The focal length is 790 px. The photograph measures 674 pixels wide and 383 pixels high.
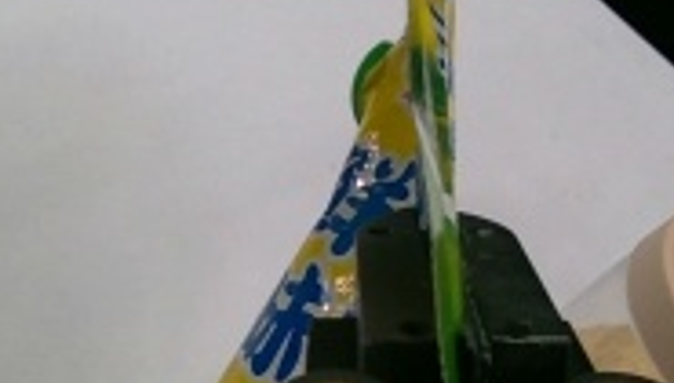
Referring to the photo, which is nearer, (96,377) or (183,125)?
(96,377)

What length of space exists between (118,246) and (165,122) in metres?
0.06

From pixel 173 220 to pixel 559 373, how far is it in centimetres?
21.2

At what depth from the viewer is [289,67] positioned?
0.35 m

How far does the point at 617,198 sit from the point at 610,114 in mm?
64

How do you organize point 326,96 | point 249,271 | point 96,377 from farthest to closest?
point 326,96 → point 249,271 → point 96,377

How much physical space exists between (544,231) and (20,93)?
0.22 metres

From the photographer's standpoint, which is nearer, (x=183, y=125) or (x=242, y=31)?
(x=183, y=125)

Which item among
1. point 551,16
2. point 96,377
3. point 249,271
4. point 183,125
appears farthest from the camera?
point 551,16

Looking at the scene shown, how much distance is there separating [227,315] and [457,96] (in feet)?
0.60

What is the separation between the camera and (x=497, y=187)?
359 mm

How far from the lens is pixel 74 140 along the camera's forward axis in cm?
27.9

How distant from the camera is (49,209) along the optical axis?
25.7 cm

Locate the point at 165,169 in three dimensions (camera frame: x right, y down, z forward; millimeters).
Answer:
(-61, -7, 288)

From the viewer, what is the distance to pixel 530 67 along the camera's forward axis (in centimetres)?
43.3

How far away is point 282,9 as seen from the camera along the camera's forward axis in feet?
1.23

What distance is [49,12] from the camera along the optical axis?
312mm

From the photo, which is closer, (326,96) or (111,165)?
(111,165)

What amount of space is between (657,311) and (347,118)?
0.552 ft

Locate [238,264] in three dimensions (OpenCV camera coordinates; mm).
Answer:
(-34, 26, 274)

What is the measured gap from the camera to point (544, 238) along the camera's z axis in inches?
13.83

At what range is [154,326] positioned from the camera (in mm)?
246

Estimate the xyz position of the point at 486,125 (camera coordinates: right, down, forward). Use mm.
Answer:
(72, -31, 385)
